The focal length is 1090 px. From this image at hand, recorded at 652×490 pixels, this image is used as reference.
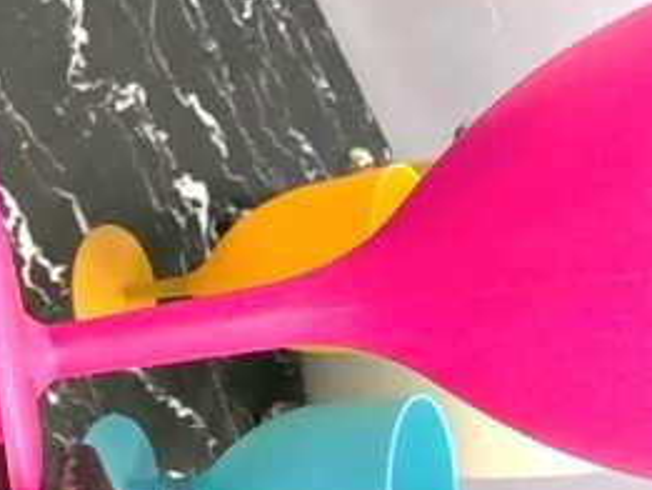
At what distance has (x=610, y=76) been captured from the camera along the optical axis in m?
0.154

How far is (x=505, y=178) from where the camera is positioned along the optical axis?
0.150 meters

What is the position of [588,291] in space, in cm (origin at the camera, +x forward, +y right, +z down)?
(14.4, 3.1, 0.6)

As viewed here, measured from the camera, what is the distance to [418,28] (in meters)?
0.908

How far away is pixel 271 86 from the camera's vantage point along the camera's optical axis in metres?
0.776

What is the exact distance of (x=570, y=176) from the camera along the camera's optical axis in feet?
0.481

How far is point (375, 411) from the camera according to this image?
476 millimetres

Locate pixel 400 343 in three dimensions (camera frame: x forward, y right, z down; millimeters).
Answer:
(153, 9, 14)

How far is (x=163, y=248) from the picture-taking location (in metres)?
0.623

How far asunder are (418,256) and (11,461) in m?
0.062

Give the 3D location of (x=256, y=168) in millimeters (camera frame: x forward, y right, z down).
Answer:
(740, -50, -50)

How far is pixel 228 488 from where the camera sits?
49.5 centimetres

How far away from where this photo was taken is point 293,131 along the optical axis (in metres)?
0.802
